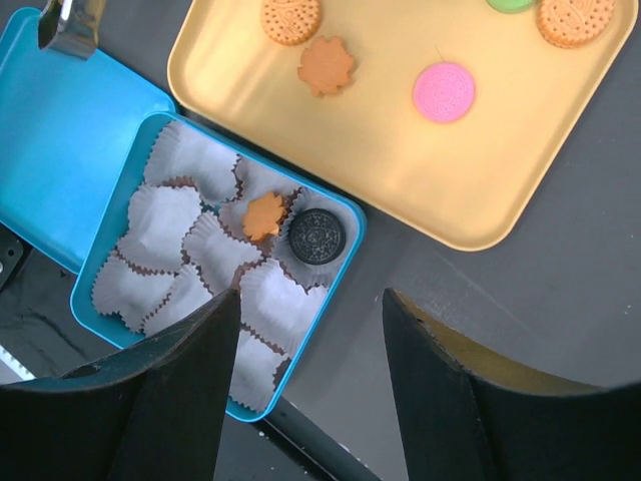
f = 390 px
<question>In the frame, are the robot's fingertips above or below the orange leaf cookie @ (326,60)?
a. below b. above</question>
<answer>a. below</answer>
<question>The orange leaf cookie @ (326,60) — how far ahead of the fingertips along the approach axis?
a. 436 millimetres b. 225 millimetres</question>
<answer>b. 225 millimetres</answer>
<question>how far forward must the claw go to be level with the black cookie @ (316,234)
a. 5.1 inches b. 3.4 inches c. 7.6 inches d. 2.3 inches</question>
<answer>a. 5.1 inches</answer>
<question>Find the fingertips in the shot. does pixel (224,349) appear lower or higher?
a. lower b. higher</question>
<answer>a. lower</answer>
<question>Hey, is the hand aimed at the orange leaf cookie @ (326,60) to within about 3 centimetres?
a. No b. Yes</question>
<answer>b. Yes</answer>
